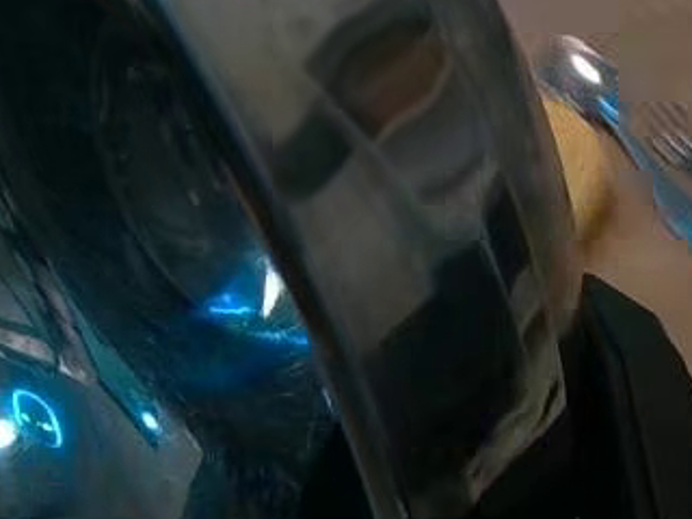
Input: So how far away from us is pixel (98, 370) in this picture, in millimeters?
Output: 172
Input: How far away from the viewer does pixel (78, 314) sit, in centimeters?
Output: 16.9
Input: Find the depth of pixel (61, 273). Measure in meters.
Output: 0.167
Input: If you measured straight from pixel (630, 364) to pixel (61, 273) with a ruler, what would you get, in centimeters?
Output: 12.0
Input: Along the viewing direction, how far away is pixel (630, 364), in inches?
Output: 3.0
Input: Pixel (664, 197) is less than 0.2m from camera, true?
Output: no
